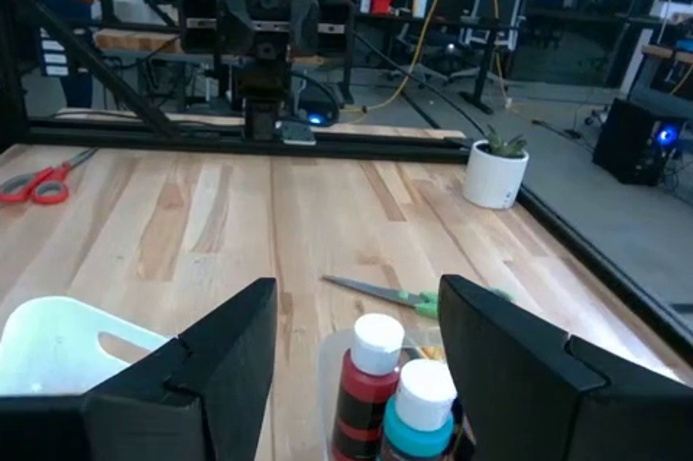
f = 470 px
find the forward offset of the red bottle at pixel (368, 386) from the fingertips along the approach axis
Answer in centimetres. 10.9 centimetres
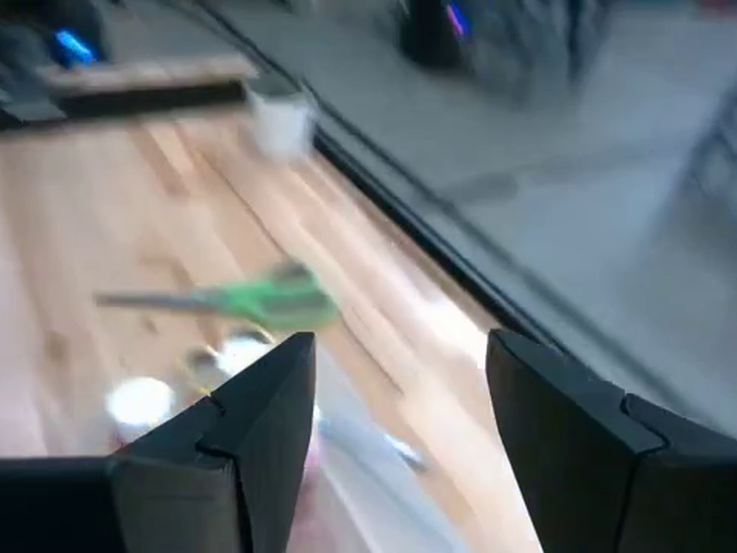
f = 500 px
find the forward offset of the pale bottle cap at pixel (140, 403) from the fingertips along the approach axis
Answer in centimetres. 10.7 centimetres
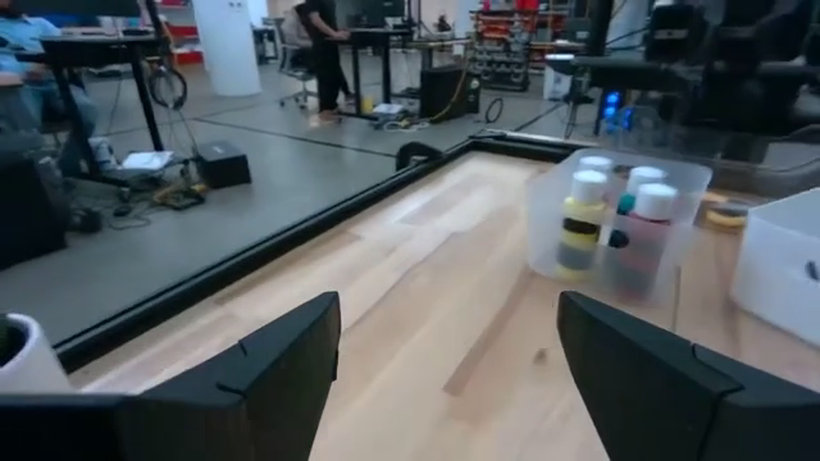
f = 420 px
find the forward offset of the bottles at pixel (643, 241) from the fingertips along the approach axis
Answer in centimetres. 21.5 centimetres
